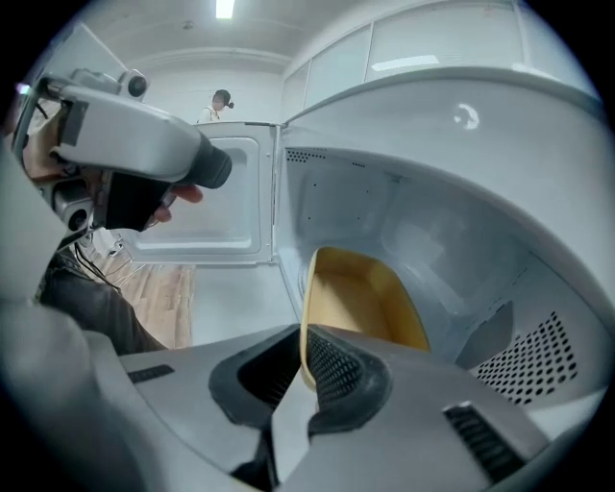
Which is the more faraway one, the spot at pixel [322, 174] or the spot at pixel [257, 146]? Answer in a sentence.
Between the spot at pixel [322, 174] and the spot at pixel [257, 146], the more distant from the lens is the spot at pixel [322, 174].
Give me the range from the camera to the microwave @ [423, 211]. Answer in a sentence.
The microwave @ [423, 211] appears at a camera distance of 24.9 cm.
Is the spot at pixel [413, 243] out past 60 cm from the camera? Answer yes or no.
No.
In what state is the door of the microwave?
Open
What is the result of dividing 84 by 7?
Dividing 84 by 7 gives 12.
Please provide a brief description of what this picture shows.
A gripper holds a yellow container inside the cavity of a white microwave, while a handheld device and a person in the background are also visible.
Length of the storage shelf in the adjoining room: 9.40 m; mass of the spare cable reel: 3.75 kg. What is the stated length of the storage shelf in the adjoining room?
9.40 m
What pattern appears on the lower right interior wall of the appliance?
Rows of small dark holes
